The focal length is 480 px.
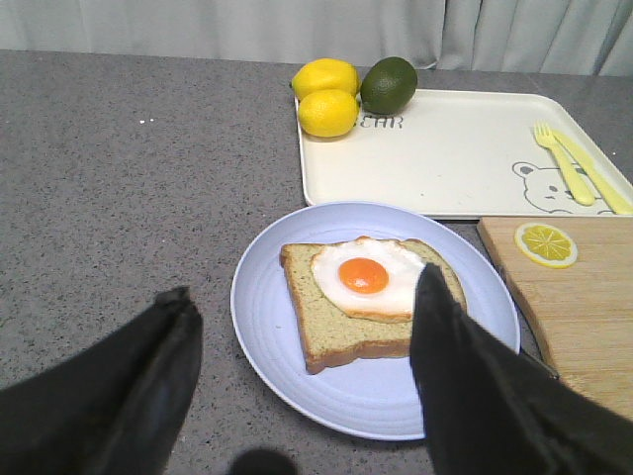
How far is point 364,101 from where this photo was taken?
632 millimetres

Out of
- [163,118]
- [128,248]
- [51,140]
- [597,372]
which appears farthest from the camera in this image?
[163,118]

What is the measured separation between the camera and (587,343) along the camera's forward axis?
0.385 meters

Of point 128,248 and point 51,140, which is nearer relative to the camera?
point 128,248

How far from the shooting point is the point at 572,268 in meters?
0.446

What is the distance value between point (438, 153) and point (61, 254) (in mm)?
421

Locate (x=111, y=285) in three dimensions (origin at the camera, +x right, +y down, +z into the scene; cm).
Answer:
(-17.2, 5.8, 40.8)

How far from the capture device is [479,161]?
0.588 metres

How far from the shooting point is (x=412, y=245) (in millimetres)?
434

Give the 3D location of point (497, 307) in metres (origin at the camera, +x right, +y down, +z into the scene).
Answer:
(0.147, 0.075, 0.397)

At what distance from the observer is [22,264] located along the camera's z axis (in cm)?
41.6

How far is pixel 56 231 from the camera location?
448 millimetres

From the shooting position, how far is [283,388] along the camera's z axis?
1.072ft

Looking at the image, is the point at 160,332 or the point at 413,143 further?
the point at 413,143

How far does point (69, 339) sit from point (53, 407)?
343 millimetres

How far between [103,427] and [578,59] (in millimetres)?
912

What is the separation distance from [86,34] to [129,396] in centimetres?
74.2

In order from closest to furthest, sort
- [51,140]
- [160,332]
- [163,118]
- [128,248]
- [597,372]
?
[160,332]
[597,372]
[128,248]
[51,140]
[163,118]

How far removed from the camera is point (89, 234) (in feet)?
1.472

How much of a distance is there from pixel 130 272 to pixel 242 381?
0.144 m

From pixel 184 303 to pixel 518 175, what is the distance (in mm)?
545

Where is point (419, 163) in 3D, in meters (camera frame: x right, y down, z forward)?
(0.122, -0.061, 0.576)

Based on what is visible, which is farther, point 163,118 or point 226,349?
point 163,118
